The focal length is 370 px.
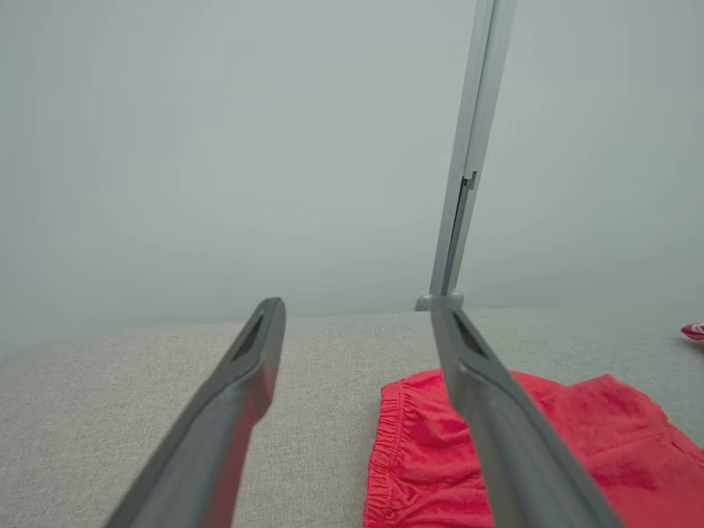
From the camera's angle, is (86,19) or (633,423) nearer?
(633,423)

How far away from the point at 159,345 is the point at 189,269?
294 mm

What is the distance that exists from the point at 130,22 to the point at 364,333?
53.7 centimetres

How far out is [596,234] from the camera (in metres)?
0.810

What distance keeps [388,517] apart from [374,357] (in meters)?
0.184

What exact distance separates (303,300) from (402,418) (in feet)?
1.662

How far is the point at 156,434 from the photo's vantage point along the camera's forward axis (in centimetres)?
29.5

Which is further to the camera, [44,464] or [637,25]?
[637,25]

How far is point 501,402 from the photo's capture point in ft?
0.225

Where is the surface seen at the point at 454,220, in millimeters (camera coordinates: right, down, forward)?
(211, -90, 753)

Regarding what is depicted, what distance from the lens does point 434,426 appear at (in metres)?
0.251

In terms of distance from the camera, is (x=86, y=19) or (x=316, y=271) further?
(x=316, y=271)

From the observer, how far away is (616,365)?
0.386 m

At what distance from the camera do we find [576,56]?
654 mm

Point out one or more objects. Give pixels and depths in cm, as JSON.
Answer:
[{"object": "shorts", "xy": [634, 461], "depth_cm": 22.9}]

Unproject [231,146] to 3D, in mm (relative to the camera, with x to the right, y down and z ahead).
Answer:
(-196, -191, 616)

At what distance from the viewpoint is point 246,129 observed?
610mm

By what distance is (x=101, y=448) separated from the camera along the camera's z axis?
284 mm
